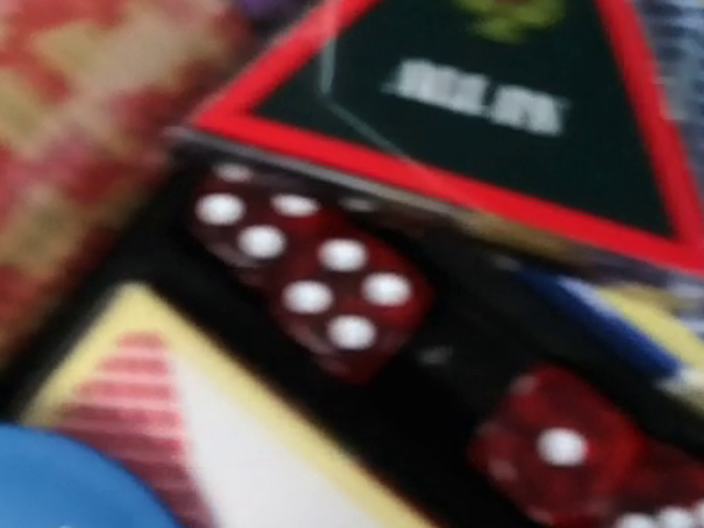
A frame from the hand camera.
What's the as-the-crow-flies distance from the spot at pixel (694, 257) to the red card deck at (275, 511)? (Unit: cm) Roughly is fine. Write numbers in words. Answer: Six centimetres.
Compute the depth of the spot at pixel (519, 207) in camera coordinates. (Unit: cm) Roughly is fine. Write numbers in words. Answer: Ten centimetres.
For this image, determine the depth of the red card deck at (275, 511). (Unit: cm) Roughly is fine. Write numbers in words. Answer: Ten centimetres.
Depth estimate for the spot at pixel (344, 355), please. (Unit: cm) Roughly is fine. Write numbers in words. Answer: Eleven centimetres.
